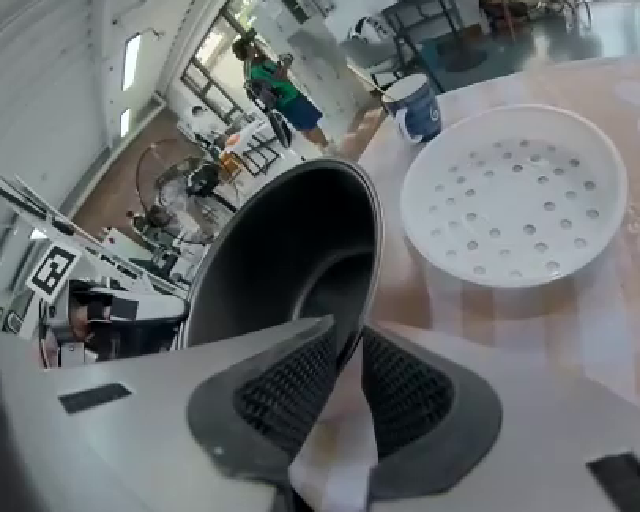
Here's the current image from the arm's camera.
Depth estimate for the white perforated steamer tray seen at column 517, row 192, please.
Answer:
Around 20.0 cm.
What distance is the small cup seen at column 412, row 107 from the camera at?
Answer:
Around 27.4 cm.
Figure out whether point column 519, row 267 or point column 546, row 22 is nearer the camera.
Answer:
Point column 519, row 267.
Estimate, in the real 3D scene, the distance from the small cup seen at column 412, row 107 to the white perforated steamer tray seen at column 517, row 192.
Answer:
Around 18.4 cm.
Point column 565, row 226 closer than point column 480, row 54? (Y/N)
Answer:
Y.
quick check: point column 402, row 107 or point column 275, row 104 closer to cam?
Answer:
Point column 402, row 107.
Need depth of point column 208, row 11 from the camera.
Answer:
Around 239.9 cm.
